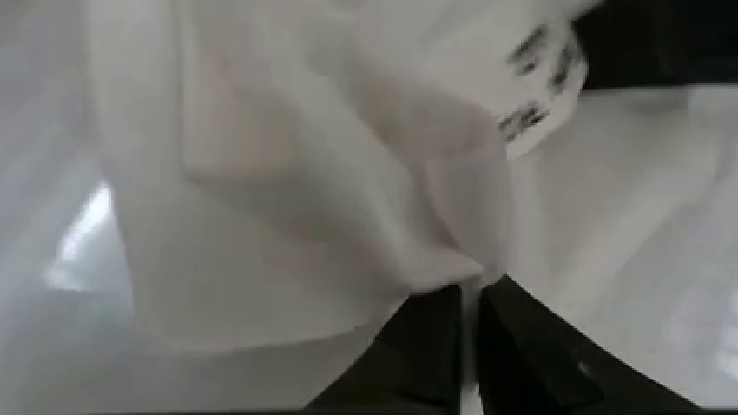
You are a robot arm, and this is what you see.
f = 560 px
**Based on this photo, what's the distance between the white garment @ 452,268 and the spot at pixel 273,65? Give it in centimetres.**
6.8 cm.

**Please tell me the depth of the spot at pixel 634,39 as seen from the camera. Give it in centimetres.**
15.5 cm.

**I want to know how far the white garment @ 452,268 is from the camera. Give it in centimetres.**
10.9 cm.

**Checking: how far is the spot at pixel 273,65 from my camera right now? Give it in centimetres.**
13.9 cm.

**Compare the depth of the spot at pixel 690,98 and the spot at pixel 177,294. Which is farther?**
The spot at pixel 690,98.

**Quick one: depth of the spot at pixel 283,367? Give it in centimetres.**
15.3 cm.

